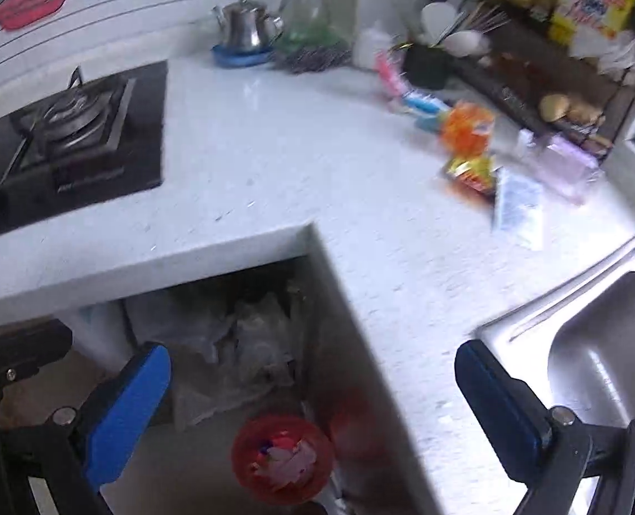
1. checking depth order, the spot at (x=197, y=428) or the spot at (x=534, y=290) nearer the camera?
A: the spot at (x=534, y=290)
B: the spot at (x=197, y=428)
A
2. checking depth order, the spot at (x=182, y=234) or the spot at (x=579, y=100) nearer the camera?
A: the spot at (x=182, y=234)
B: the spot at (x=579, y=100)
A
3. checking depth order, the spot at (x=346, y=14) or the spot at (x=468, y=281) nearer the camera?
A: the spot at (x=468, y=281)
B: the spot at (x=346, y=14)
A
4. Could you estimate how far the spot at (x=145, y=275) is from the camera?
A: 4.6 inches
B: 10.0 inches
B
